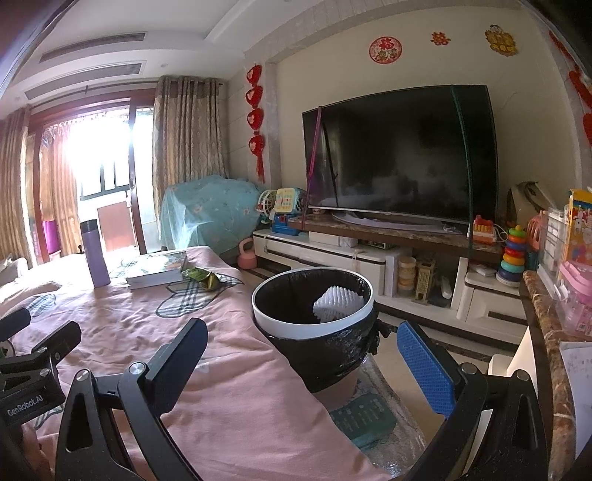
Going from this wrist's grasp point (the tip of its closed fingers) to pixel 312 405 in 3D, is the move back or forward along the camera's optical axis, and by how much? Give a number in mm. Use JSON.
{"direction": "forward", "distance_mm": 66}

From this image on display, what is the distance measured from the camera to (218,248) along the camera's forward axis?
173.0cm

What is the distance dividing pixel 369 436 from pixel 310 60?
7.340 ft

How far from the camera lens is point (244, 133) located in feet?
7.313

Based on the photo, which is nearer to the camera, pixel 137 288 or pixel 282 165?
pixel 137 288

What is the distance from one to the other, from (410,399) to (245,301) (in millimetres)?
649

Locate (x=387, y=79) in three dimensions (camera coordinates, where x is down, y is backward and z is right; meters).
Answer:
(-1.098, -1.040, 0.550)

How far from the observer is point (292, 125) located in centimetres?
173.0

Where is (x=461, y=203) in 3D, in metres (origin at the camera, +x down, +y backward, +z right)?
(-0.243, -0.874, 0.772)

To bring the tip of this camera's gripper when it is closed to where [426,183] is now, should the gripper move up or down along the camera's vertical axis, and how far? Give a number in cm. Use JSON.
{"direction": "up", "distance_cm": 39.2}

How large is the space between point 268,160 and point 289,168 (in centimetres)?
21.2

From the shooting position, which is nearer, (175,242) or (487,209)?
(487,209)

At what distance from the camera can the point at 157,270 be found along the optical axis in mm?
497

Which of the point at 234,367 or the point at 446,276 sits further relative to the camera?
the point at 446,276

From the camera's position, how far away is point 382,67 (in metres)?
1.031

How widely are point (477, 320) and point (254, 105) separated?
2339 mm

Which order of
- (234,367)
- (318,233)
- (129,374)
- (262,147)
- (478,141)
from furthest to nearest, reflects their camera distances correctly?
(262,147)
(318,233)
(478,141)
(234,367)
(129,374)

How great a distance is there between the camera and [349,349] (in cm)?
28.9

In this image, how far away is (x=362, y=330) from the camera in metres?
0.294

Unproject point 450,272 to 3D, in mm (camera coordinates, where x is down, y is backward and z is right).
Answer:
(98, -1045, 813)

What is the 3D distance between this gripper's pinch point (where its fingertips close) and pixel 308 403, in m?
0.135

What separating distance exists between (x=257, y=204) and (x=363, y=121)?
3.592 feet

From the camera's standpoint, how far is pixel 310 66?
140.6cm

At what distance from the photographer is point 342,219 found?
1.364 meters

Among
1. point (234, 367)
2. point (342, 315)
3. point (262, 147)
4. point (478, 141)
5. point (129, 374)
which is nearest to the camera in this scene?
point (129, 374)

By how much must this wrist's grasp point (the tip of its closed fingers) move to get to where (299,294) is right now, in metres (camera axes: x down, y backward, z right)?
(0.045, -0.329, -0.004)

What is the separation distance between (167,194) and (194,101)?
1.191 meters
